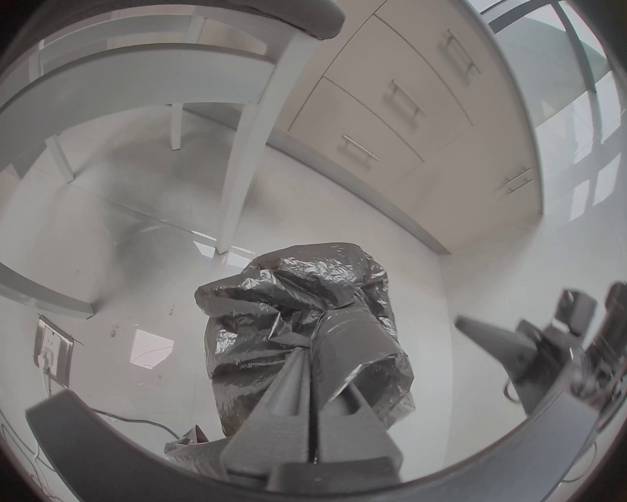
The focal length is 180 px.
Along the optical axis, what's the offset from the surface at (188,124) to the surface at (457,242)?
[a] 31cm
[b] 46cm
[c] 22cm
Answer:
[b] 46cm
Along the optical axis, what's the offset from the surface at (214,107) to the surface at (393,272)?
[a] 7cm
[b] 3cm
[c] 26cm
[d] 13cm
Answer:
[c] 26cm
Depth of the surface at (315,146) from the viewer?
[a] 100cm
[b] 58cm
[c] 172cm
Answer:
[b] 58cm
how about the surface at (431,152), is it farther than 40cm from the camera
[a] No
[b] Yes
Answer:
[b] Yes
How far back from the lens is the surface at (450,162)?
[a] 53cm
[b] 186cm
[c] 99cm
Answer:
[a] 53cm
